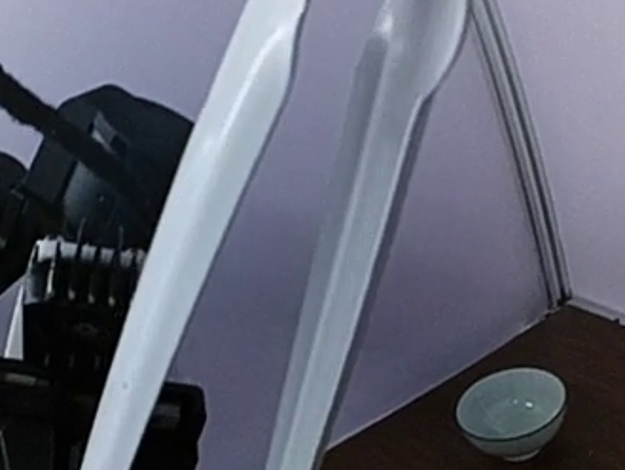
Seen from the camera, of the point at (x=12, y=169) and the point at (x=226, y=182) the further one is the point at (x=12, y=169).
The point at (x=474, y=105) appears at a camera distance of 786 millimeters.
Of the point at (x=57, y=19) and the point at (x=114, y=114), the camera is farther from the point at (x=57, y=19).
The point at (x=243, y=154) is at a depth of 76 millimeters.
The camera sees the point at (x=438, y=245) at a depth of 794 millimeters.
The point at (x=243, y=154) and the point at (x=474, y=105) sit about 757 millimeters from each other.
